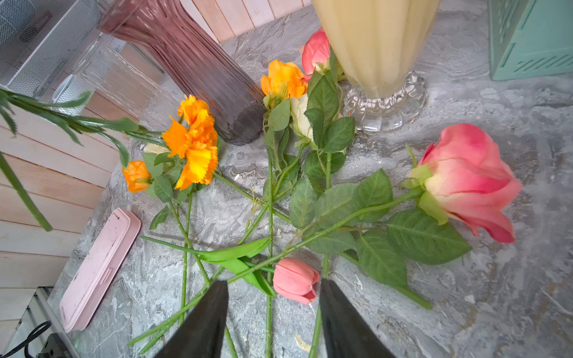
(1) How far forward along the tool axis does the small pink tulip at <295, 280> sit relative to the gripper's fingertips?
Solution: 0.072 m
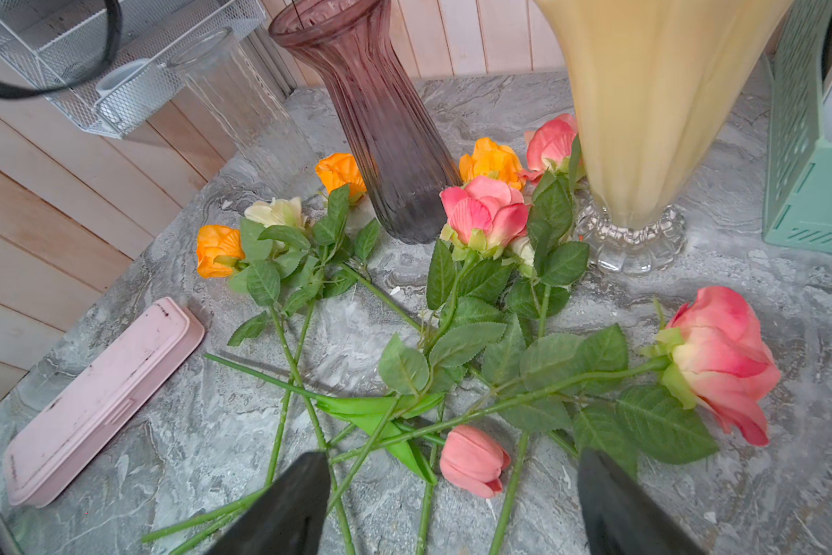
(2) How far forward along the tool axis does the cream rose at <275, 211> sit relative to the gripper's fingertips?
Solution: 0.364 m
